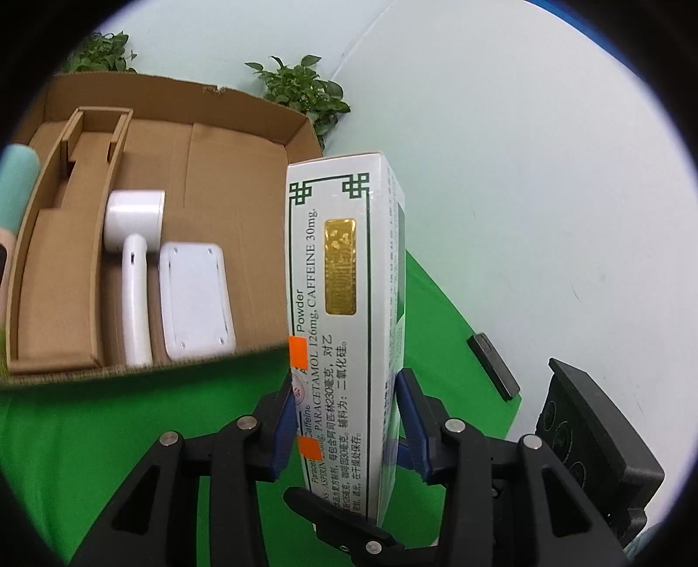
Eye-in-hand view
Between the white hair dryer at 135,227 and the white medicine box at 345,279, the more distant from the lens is the white hair dryer.
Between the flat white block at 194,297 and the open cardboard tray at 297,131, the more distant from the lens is the open cardboard tray.
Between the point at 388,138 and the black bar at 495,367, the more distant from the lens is the point at 388,138.
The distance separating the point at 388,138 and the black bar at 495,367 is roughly 76 cm.
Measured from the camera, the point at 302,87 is 77 cm away.
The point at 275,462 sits 7 cm from the camera.
